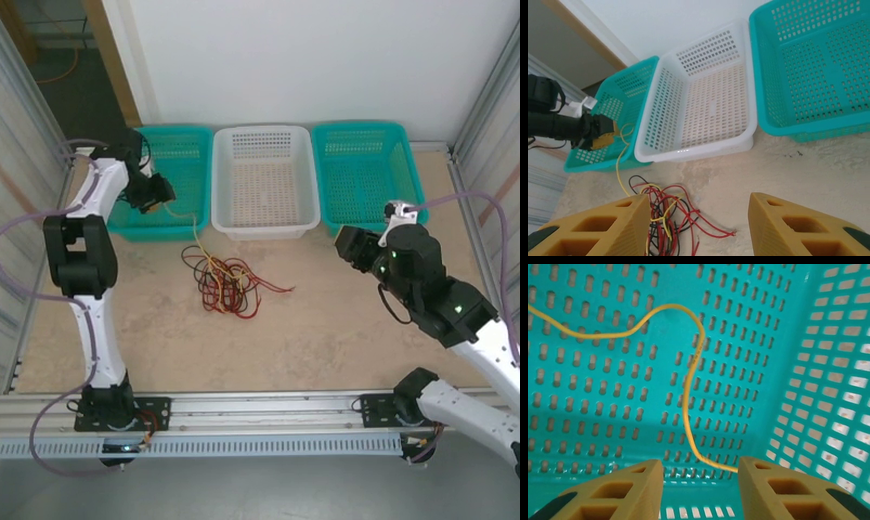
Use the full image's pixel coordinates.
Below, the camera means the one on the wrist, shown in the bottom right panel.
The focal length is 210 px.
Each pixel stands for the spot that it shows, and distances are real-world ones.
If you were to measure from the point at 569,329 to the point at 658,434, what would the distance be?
92 mm

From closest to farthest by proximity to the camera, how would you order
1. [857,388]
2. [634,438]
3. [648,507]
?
1. [648,507]
2. [857,388]
3. [634,438]

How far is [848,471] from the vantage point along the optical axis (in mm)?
128

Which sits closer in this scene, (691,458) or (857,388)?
(857,388)

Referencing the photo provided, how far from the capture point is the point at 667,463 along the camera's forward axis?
0.17m

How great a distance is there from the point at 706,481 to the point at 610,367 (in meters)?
0.12

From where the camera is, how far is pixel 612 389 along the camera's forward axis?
0.457 feet

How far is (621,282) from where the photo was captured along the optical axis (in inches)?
4.95

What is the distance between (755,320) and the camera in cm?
16.3

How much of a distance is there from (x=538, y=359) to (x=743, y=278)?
14.5 centimetres

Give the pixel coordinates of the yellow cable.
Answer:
[687,386]

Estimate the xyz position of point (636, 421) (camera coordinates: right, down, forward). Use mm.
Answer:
(-43, 23, 149)

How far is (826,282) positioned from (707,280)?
3.59 inches

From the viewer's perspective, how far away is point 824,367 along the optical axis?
0.485ft

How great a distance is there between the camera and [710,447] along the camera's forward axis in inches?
6.87

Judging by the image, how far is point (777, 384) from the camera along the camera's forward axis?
17.6 cm

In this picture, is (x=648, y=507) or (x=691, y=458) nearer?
(x=648, y=507)

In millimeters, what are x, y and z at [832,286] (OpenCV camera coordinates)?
(99, -76, 150)
